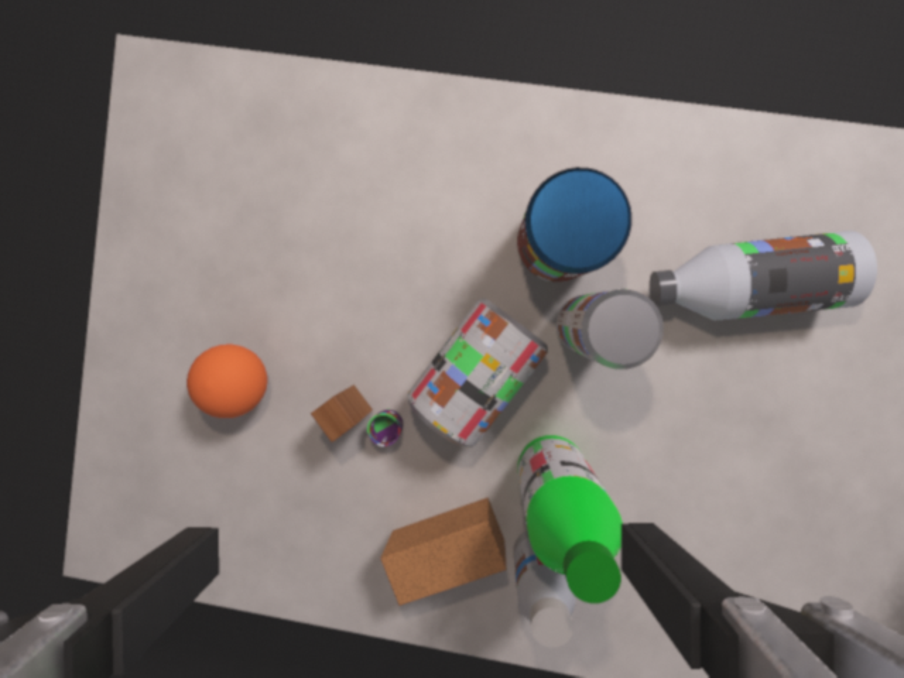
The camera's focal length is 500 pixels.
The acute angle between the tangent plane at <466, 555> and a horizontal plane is 0°.
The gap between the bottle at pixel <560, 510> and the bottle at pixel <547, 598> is 0.03 meters.
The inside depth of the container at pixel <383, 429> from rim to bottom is 0.02 meters.
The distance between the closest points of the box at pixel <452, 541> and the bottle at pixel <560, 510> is 0.03 meters.
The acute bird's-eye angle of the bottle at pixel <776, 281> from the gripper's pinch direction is 5°.
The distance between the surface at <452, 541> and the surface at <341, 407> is 0.15 meters.
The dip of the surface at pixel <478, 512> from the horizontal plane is 90°.
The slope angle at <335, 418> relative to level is 0°.
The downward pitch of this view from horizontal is 85°.
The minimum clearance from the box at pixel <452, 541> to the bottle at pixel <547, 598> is 0.01 meters.
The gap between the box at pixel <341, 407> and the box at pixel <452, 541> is 0.11 meters.
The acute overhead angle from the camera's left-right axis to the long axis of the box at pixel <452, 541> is 21°.
